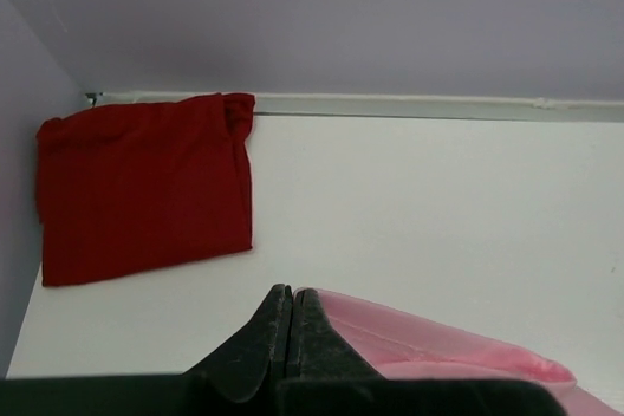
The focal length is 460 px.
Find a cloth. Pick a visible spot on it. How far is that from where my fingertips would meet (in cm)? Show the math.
Where the fingertips would meet: at (298, 295), depth ≈ 14.9 cm
Cloth: at (143, 182), depth ≈ 53.6 cm
Ahead = object depth − fingertip depth = 53.6 − 14.9 = 38.7 cm
Right of the fingertips ≈ -19.5 cm
Down from the fingertips ≈ -8.9 cm
Distance = √(ahead² + right² + down²) = √(38.7² + (-19.5)² + (-8.9)²) = 44.2 cm
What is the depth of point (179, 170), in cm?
54.0
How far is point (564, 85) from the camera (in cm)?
55.8
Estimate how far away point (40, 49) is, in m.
0.559
